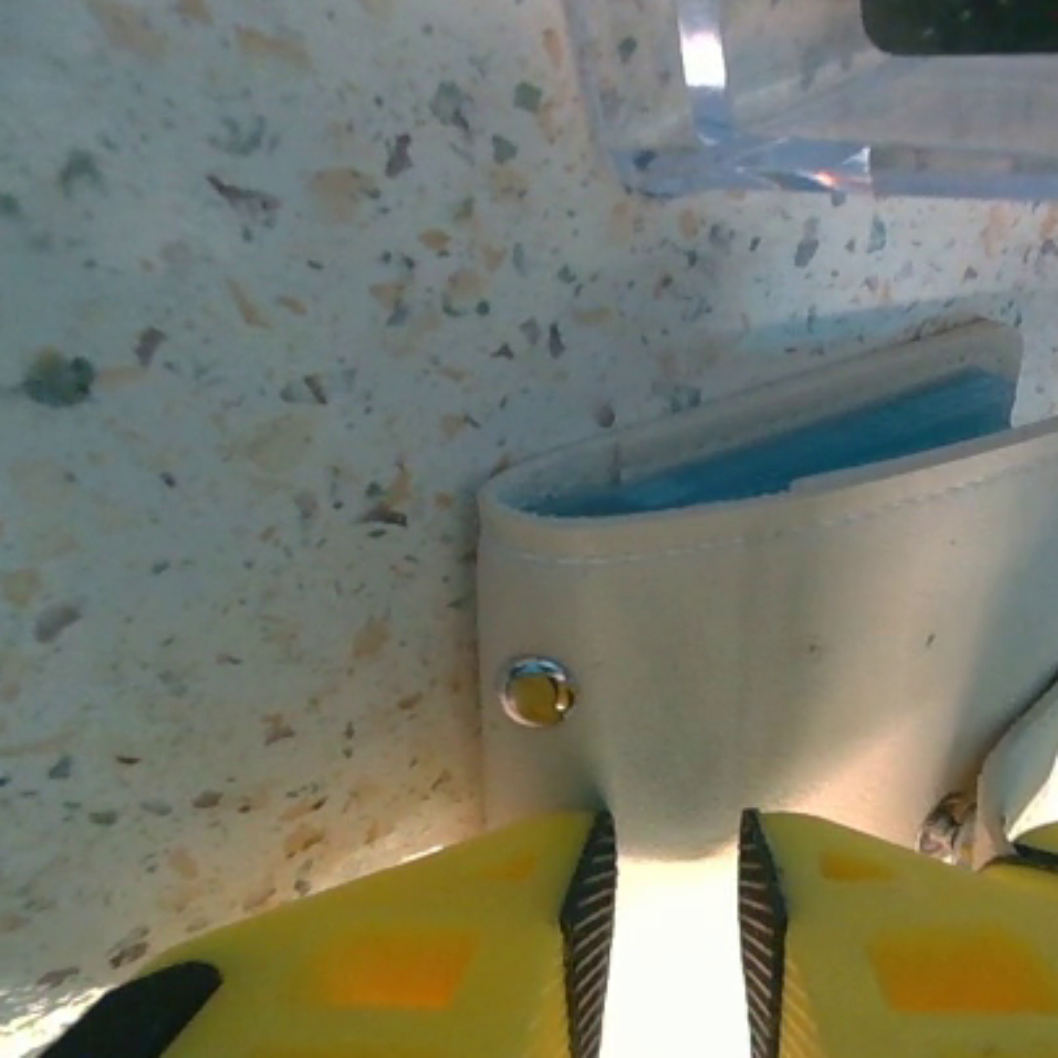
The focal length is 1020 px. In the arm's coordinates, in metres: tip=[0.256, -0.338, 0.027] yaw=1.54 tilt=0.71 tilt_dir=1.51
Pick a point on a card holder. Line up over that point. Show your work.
Card holder: at (832, 621)
Where the gripper would land: (667, 853)
Gap right in the image ≈ 0.017 m
Gap up in the image ≈ 0.020 m
Image right, in the arm's axes = (cos(yaw), sin(yaw)) = (cos(1.54), sin(1.54)) = (0.031, 1.000)
Image up, in the arm's axes = (-sin(yaw), cos(yaw)) = (-1.000, 0.031)
Move = gap right × image right + gap up × image up = 0.017 × (0.031, 1.000) + 0.020 × (-1.000, 0.031) = (-0.019, 0.018) m
Goal = tip + move = (0.256, -0.338) + (-0.019, 0.018) = (0.237, -0.320) m
Distance to move = √((-0.019)² + 0.018²) = 0.026 m
Lined up before the move (within 0.02 m)? 0.026 ≥ 0.02, so no
